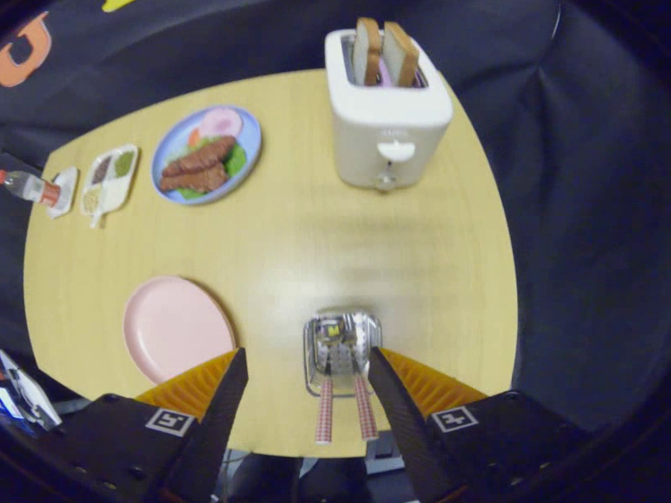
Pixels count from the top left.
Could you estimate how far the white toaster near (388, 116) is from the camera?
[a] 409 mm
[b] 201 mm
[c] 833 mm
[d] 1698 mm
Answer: b
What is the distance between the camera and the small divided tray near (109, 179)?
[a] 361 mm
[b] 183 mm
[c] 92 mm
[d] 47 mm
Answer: a
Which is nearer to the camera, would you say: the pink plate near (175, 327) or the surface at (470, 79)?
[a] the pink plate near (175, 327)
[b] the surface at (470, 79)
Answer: a
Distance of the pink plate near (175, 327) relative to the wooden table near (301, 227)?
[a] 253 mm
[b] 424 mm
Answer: a
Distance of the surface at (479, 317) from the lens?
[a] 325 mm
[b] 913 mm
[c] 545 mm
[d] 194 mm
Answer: a
